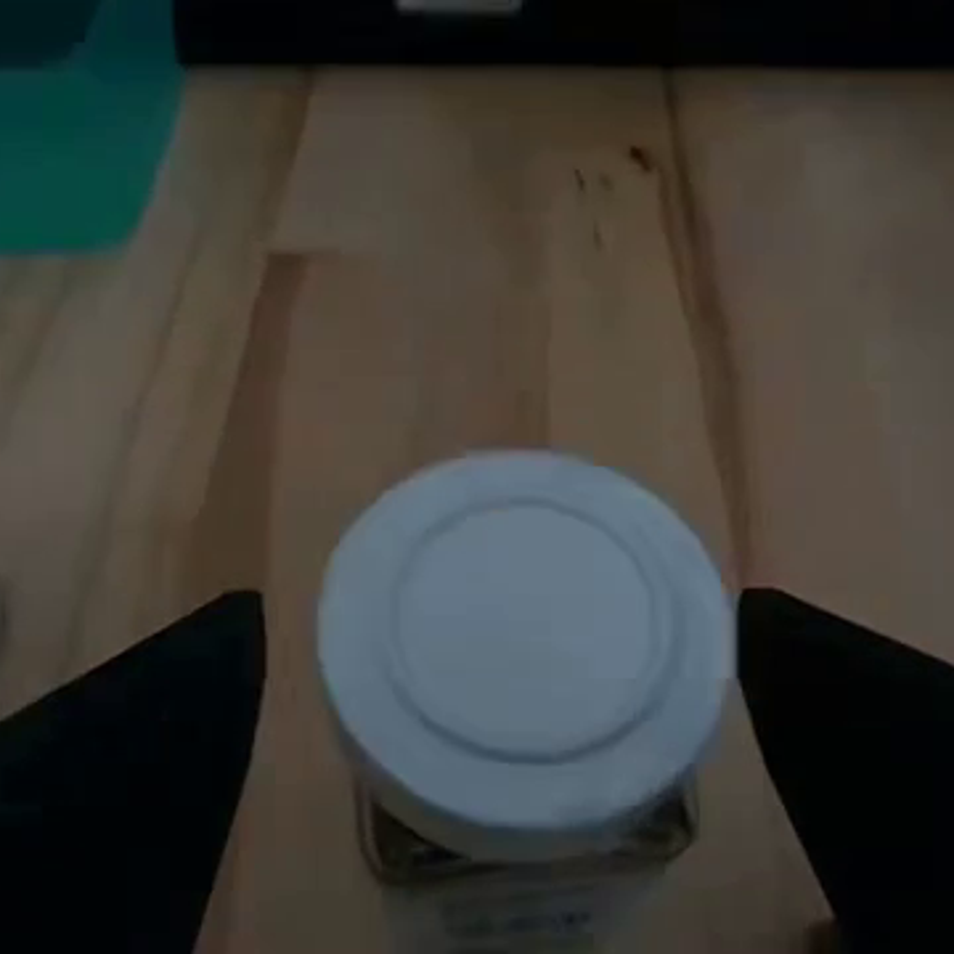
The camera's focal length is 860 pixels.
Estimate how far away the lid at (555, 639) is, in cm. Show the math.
Physical span ≈ 4.4 cm
Edge pixels: (336, 717), (718, 582)
Span in the image = √((718 - 336)² + (717 - 582)²) = 405 px
Depth = focal length · physical span / span in the image = 860 · 4.4 / 405 = 9.3 cm
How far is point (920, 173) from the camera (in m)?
0.30
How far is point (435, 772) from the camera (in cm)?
8.5
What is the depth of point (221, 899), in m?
0.18
